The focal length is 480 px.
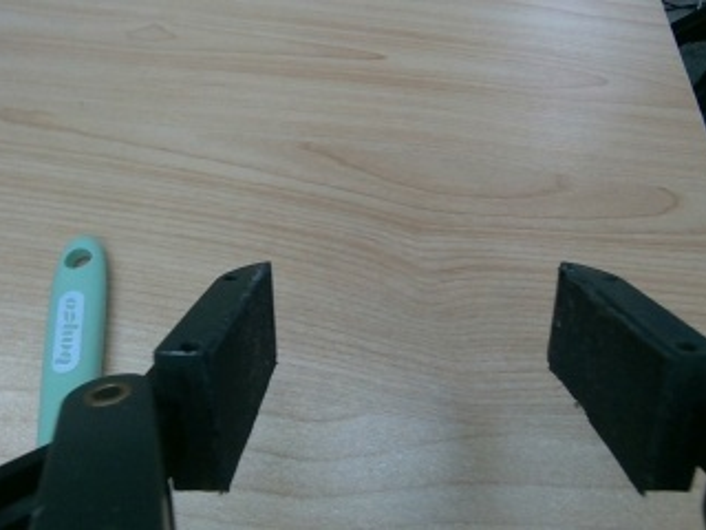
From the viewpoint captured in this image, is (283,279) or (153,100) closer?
(283,279)

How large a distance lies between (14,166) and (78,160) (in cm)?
2.1

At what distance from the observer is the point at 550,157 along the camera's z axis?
0.178 meters

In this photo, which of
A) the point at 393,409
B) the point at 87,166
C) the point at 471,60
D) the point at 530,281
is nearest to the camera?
the point at 393,409

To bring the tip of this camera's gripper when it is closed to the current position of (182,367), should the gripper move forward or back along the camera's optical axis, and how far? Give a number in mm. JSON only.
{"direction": "back", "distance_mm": 45}

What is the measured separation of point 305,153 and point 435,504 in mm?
123

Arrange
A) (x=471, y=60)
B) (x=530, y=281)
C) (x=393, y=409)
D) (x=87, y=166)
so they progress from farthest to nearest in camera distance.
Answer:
1. (x=471, y=60)
2. (x=87, y=166)
3. (x=530, y=281)
4. (x=393, y=409)

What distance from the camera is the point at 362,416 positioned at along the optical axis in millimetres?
130

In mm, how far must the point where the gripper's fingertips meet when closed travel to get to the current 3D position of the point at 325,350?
39

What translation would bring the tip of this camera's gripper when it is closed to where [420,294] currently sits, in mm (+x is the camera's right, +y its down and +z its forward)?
(7, 3, 36)

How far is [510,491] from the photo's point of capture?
12.0cm

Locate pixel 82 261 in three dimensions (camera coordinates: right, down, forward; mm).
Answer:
(-84, -1, 152)

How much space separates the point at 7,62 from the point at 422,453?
0.725ft

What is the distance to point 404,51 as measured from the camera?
0.684 ft

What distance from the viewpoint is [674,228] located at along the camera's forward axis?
0.532 ft

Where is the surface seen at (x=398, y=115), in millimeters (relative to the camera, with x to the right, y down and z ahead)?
(18, -59, 188)

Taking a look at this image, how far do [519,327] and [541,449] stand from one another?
3.5 centimetres

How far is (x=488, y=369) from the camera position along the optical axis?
0.136 meters

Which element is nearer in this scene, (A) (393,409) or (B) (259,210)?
(A) (393,409)

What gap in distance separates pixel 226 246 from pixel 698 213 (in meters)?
0.166

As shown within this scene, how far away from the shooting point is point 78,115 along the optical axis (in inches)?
7.34

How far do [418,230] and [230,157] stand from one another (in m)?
0.073

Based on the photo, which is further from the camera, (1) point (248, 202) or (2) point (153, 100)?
(2) point (153, 100)

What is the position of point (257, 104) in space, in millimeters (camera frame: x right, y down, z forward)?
(-38, -63, 191)

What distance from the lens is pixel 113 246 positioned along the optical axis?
0.514 feet

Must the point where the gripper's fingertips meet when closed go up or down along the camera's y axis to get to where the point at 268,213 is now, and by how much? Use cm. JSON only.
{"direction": "up", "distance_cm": 2.4}

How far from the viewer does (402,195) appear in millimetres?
168
